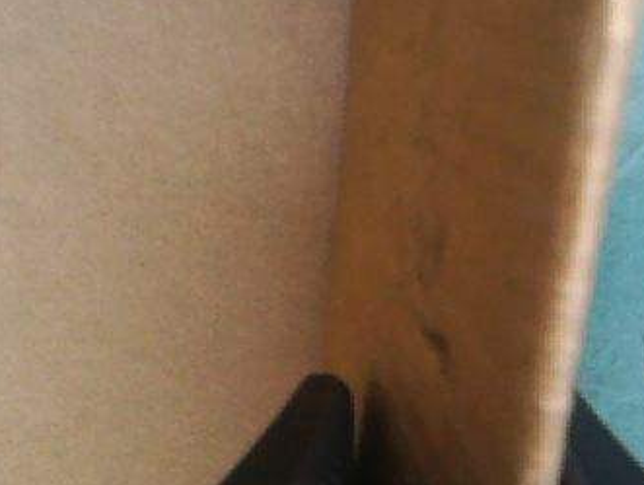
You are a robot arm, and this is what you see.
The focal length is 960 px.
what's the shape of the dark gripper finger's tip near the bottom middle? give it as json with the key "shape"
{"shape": "rounded"}
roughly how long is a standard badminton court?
about 13.4 metres
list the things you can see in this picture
cardboard box, black gripper fingers, blue-green surface
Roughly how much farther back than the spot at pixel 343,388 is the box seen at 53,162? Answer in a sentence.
With the spot at pixel 343,388 set to zero depth, the box seen at 53,162 sits at 6.1 centimetres.
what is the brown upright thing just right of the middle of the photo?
a cardboard box's side
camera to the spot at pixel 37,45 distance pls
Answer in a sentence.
The distance from the camera to the spot at pixel 37,45 is 17.1 centimetres.
